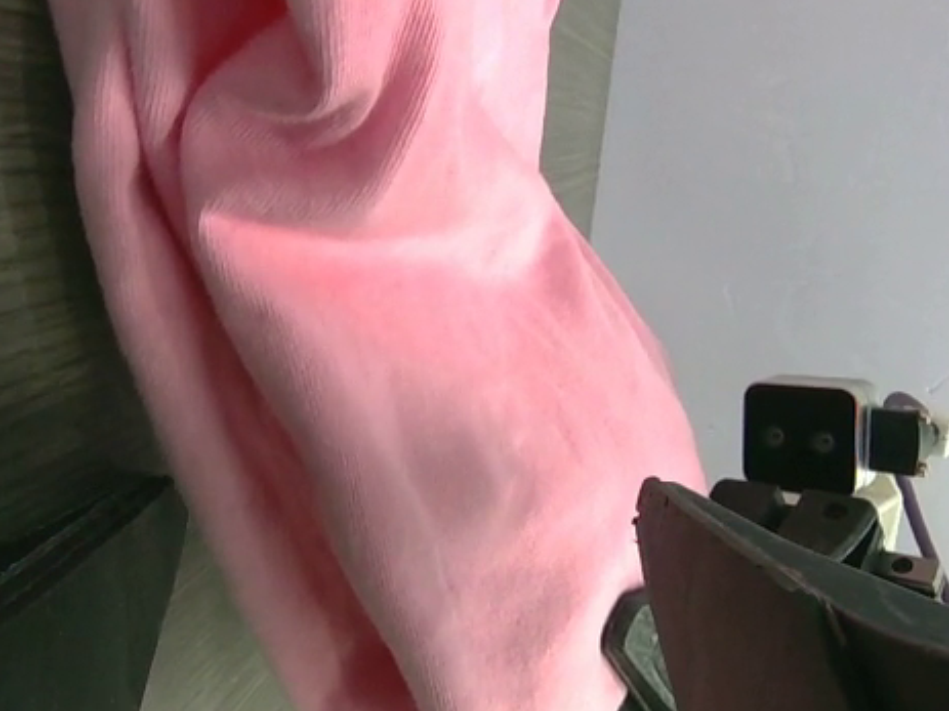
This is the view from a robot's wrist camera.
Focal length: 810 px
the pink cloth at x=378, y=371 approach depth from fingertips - 0.2 inches
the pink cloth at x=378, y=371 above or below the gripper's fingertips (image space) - above
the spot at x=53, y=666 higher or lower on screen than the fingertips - lower
